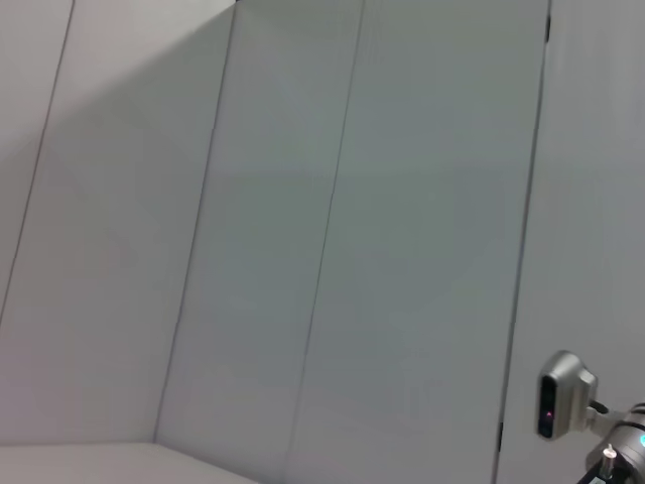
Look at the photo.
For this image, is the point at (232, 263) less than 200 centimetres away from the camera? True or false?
True

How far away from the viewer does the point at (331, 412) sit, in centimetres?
~104.5 centimetres

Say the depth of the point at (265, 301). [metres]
~1.171 metres

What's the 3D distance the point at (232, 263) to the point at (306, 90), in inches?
~14.7 inches

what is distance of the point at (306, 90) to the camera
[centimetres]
~120.7 centimetres

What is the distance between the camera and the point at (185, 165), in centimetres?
~127.5 centimetres

